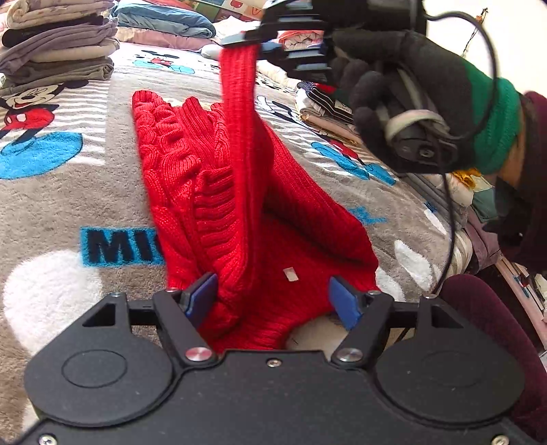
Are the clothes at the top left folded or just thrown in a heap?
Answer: They are folded and stacked in a pile.
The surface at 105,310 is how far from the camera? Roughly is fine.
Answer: about 3 in
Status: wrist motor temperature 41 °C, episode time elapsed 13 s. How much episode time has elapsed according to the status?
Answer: 13 s
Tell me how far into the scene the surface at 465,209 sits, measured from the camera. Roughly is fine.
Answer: about 21 in
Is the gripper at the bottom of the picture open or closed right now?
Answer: It's open.
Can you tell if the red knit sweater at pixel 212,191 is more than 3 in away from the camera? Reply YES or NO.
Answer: YES
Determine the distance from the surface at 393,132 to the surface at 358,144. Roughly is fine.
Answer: about 21 in
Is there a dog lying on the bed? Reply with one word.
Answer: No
